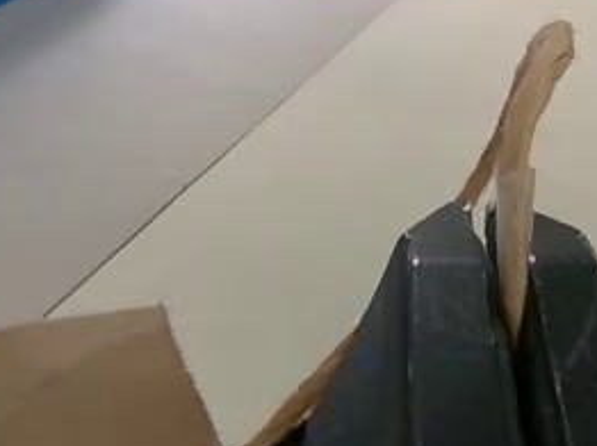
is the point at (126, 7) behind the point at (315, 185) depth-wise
yes
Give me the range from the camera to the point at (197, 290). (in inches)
14.2 inches
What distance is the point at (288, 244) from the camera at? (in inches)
15.2 inches
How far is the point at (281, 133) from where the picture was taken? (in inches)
17.9 inches
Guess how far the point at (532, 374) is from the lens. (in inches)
2.6 inches
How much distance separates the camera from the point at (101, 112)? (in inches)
18.0 inches
